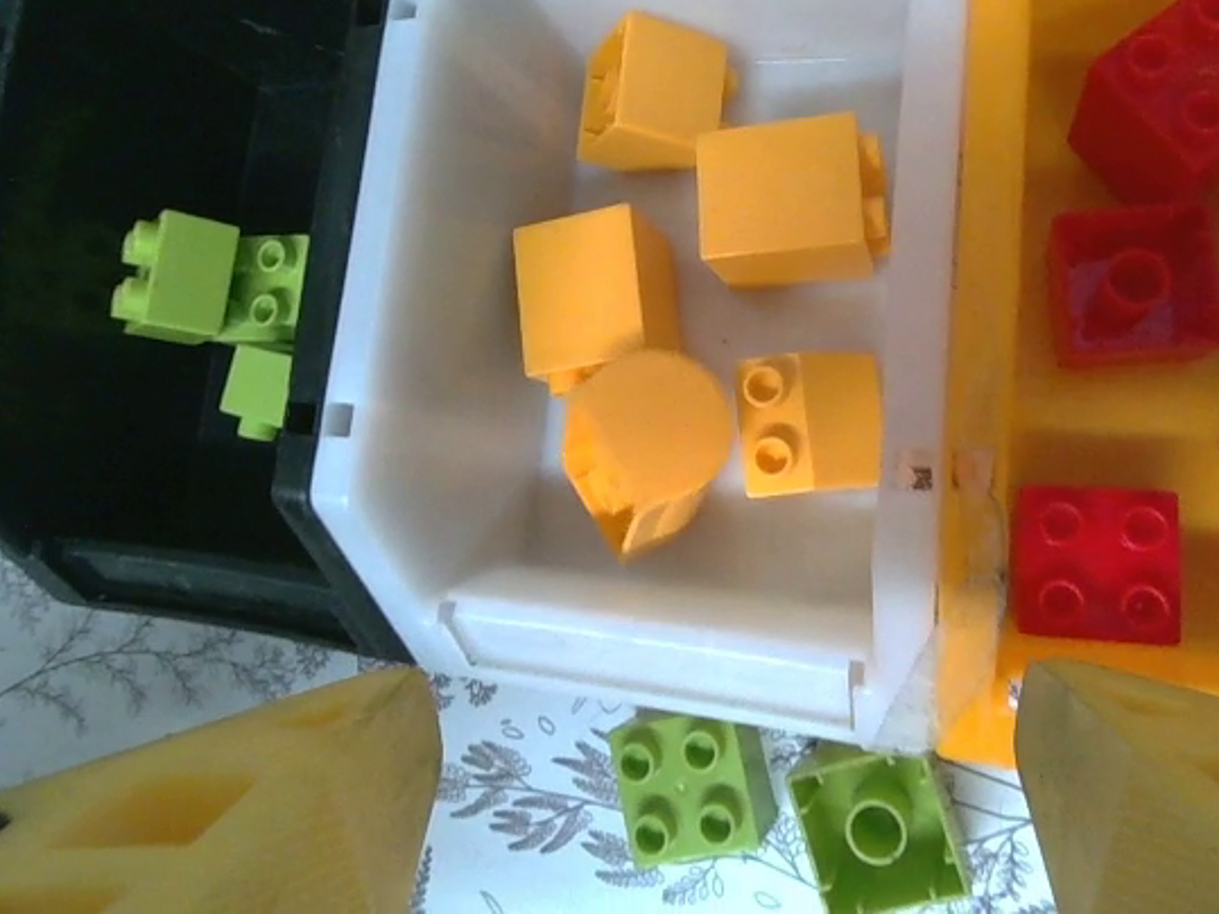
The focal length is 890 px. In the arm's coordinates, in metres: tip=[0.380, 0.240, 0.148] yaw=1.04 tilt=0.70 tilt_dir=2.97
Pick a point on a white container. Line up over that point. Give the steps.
White container: at (666, 621)
Going straight down, the gripper lands at: (850, 635)
Gap right in the picture ≈ -0.039 m
Gap up in the picture ≈ 0.004 m
Picture right, in the arm's axes = (cos(yaw), sin(yaw)) = (cos(1.04), sin(1.04)) = (0.506, 0.862)
Picture up, in the arm's axes = (-sin(yaw), cos(yaw)) = (-0.862, 0.506)
Move = gap right * picture right + gap up * picture up = -0.039 * (0.506, 0.862) + 0.004 * (-0.862, 0.506) = (-0.023, -0.032) m
Goal = tip + move = (0.380, 0.240) + (-0.023, -0.032) = (0.357, 0.208) m
Distance to move = sqrt((-0.023)^2 + (-0.032)^2) = 0.039 m
Lined up already (within 0.02 m)? 0.039 >= 0.02, so no
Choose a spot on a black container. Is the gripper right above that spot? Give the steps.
Black container: at (123, 100)
Going straight down, the gripper lands at: (850, 635)
Gap right in the picture ≈ -0.196 m
Gap up in the picture ≈ 0.146 m
Picture right, in the arm's axes = (cos(yaw), sin(yaw)) = (cos(1.04), sin(1.04)) = (0.506, 0.862)
Picture up, in the arm's axes = (-sin(yaw), cos(yaw)) = (-0.862, 0.506)
Move = gap right * picture right + gap up * picture up = -0.196 * (0.506, 0.862) + 0.146 * (-0.862, 0.506) = (-0.225, -0.095) m
Goal = tip + move = (0.380, 0.240) + (-0.225, -0.095) = (0.155, 0.145) m
Distance to move = sqrt((-0.225)^2 + (-0.095)^2) = 0.244 m
Lined up (within 0.02 m)? 0.244 >= 0.02, so no
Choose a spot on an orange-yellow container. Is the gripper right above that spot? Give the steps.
Orange-yellow container: at (1005, 168)
Going straight down, the gripper lands at: (850, 635)
Gap right in the picture ≈ 0.035 m
Gap up in the picture ≈ 0.079 m
Picture right, in the arm's axes = (cos(yaw), sin(yaw)) = (cos(1.04), sin(1.04)) = (0.506, 0.862)
Picture up, in the arm's axes = (-sin(yaw), cos(yaw)) = (-0.862, 0.506)
Move = gap right * picture right + gap up * picture up = 0.035 * (0.506, 0.862) + 0.079 * (-0.862, 0.506) = (-0.050, 0.070) m
Goal = tip + move = (0.380, 0.240) + (-0.050, 0.070) = (0.330, 0.310) m
Distance to move = sqrt((-0.050)^2 + 0.070^2) = 0.086 m
Lined up (within 0.02 m)? 0.086 >= 0.02, so no
